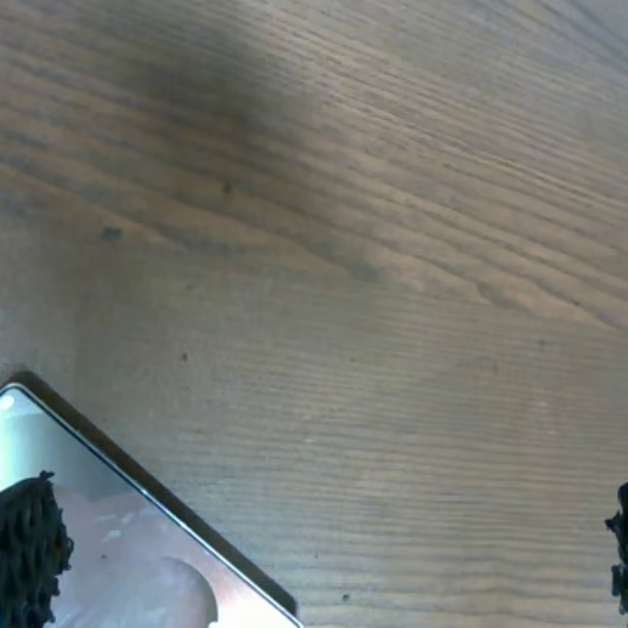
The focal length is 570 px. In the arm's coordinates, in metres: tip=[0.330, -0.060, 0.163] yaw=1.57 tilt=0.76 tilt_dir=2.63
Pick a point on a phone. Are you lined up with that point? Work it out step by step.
Phone: at (152, 576)
Where the gripper would land, going straight down: (185, 458)
Gap right in the picture ≈ -0.011 m
Gap up in the picture ≈ -0.048 m
Picture right, in the arm's axes = (cos(yaw), sin(yaw)) = (cos(1.57), sin(1.57)) = (0.001, 1.000)
Picture up, in the arm's axes = (-sin(yaw), cos(yaw)) = (-1.000, 0.001)
Move = gap right * picture right + gap up * picture up = -0.011 * (0.001, 1.000) + (-0.048) * (-1.000, 0.001) = (0.048, -0.011) m
New position = tip + move = (0.330, -0.060) + (0.048, -0.011) = (0.378, -0.071) m
Length of the move = sqrt(0.048^2 + (-0.011)^2) = 0.049 m
Lined up (within 0.02 m)? 0.049 >= 0.02, so no
